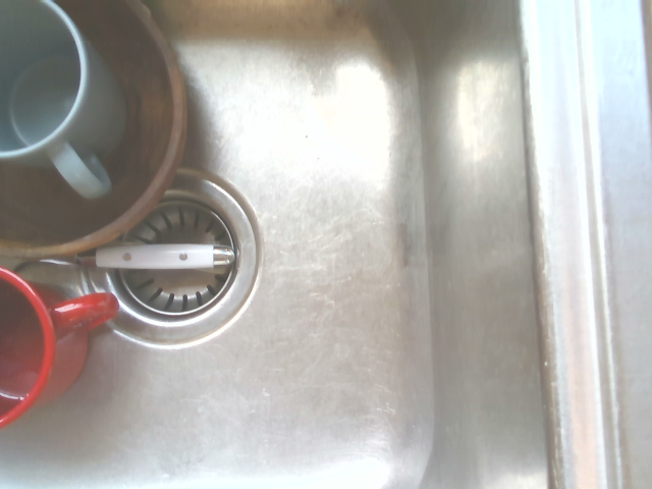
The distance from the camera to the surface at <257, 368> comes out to 40 cm.
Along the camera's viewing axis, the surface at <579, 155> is 21 cm out.
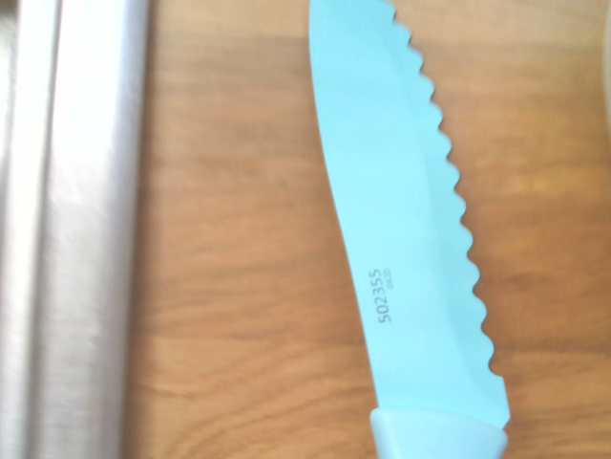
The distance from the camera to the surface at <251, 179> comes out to 18 cm.
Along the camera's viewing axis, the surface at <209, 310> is 18 cm out.
